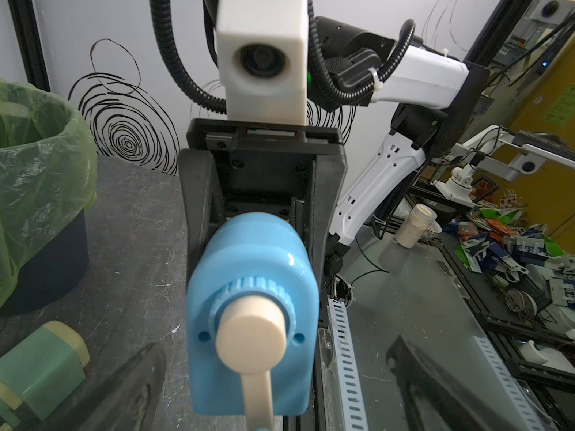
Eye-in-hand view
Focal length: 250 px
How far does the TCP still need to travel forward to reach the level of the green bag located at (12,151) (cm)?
17.3 cm

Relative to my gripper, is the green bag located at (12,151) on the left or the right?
left

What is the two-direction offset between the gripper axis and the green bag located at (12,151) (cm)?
left 25.4 cm; up 3.3 cm

